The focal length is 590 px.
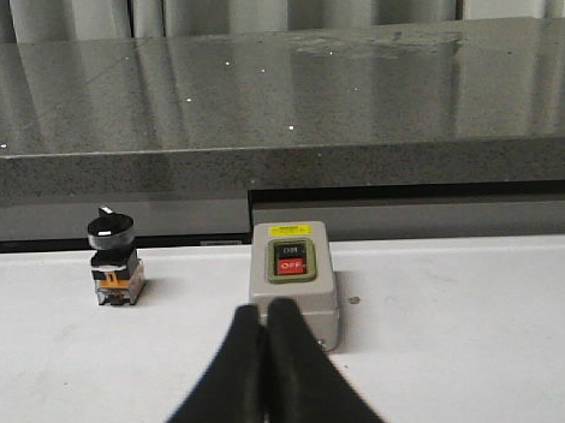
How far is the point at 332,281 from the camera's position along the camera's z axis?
393mm

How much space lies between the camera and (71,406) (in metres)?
0.37

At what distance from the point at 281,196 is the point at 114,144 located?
0.16m

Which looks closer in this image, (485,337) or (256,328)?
(256,328)

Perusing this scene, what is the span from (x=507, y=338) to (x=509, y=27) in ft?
2.34

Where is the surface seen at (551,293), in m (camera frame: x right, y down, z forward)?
(0.201, 0.061, 0.459)

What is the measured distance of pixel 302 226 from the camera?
1.509 feet

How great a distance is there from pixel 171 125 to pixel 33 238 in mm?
167

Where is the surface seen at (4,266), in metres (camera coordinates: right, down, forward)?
(-0.250, 0.049, 0.528)

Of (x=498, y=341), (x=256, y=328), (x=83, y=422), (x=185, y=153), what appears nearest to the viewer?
(x=256, y=328)

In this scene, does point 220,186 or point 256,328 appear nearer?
point 256,328

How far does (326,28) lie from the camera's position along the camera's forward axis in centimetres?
113.8

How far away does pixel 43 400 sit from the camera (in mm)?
376

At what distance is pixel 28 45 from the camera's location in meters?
1.05

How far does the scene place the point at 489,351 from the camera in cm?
40.3

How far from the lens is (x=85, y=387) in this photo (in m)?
0.39

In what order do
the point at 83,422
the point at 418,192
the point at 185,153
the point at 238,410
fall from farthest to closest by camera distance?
the point at 418,192
the point at 185,153
the point at 83,422
the point at 238,410

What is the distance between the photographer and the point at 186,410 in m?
0.08

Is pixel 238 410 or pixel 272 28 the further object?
pixel 272 28

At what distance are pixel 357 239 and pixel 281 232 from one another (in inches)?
4.70

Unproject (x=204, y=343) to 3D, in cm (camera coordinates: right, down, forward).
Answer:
(-5.5, 9.3, 42.3)

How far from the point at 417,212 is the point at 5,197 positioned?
367 mm

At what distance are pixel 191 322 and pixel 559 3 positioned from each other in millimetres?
926
